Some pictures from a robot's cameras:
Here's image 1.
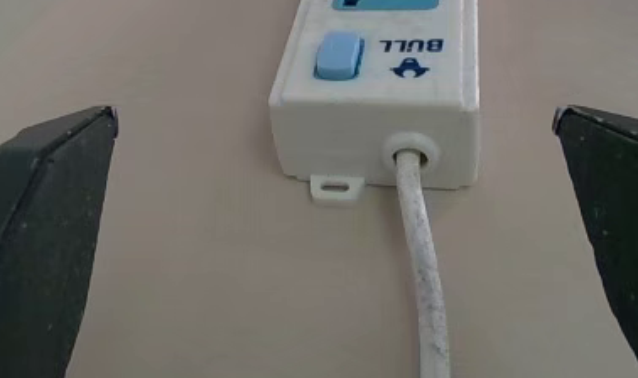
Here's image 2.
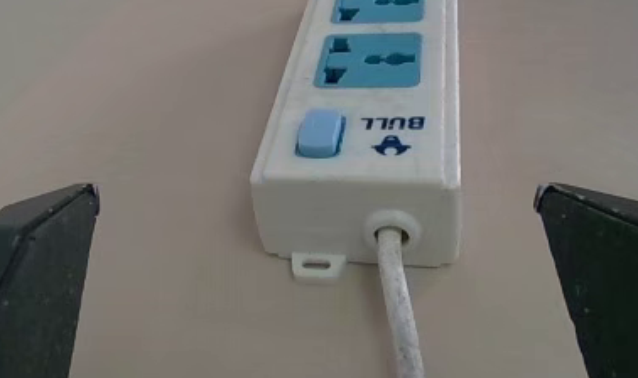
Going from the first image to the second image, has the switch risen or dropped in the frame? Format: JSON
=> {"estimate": "dropped"}
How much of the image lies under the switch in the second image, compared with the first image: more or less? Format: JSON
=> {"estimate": "less"}
